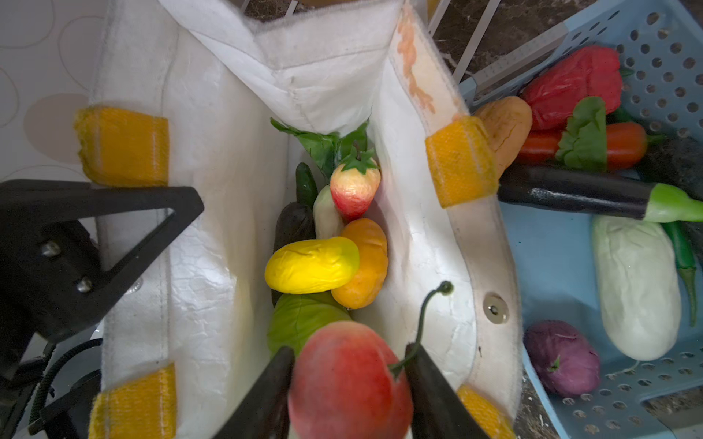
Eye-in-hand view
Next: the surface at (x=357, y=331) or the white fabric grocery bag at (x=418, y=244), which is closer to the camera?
The surface at (x=357, y=331).
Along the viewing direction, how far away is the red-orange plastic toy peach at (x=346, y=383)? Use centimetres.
7.1 cm.
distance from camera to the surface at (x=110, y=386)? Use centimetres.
13.8 cm.
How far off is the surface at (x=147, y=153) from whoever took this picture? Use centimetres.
13.7 cm.
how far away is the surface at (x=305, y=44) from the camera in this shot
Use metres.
0.123 m.
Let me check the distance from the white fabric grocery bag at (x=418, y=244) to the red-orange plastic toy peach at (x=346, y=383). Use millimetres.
133 mm.
